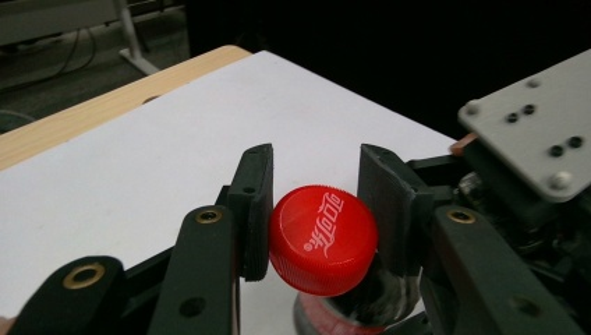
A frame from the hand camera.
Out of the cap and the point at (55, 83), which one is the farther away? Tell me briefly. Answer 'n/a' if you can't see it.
That's the point at (55, 83).

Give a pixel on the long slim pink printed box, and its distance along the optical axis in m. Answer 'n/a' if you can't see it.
n/a

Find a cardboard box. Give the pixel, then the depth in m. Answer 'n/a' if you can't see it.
n/a

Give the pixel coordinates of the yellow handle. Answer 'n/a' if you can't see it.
n/a

